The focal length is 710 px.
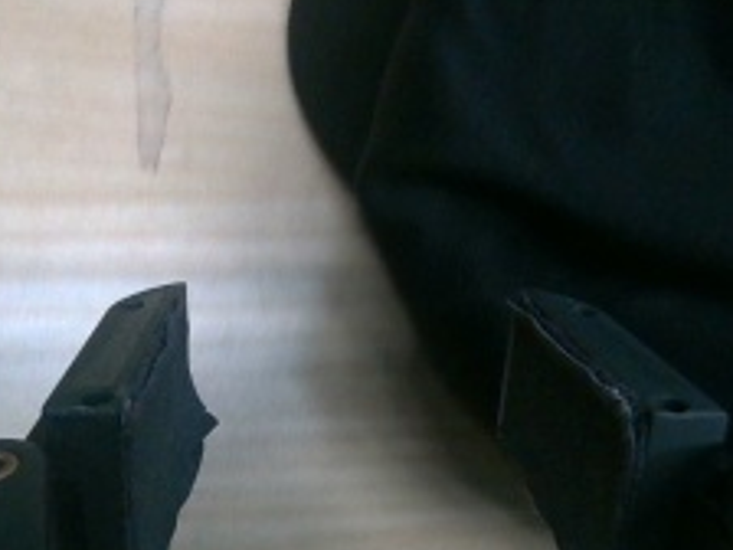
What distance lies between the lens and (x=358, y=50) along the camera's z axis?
19.6 cm

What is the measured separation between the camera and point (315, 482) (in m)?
0.149

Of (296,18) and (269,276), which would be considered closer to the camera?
(269,276)

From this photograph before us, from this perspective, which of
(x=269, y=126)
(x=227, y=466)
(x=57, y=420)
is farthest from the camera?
(x=269, y=126)

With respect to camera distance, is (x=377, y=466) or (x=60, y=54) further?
(x=60, y=54)

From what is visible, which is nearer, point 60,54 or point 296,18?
point 60,54

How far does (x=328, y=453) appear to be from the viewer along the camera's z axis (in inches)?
6.02

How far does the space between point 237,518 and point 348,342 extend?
0.048m

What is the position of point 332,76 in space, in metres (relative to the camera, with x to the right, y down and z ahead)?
(-0.010, -0.053, 0.196)

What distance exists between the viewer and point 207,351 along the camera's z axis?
0.156m

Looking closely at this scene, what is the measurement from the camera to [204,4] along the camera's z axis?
204 millimetres

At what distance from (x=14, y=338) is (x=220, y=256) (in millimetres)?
50

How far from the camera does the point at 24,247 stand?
15.6 cm

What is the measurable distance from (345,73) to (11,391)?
0.384 feet

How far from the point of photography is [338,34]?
0.656 feet

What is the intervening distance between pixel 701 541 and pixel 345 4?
0.169 meters

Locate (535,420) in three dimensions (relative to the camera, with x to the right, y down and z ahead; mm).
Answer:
(22, 20, 97)

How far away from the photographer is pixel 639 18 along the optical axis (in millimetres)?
180

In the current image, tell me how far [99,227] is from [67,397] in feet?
0.329

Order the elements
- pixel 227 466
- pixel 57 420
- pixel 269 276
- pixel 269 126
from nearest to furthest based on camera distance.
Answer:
pixel 57 420
pixel 227 466
pixel 269 276
pixel 269 126

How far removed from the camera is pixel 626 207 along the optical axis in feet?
0.541

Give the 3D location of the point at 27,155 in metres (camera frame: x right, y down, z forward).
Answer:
(-0.083, -0.029, 0.167)
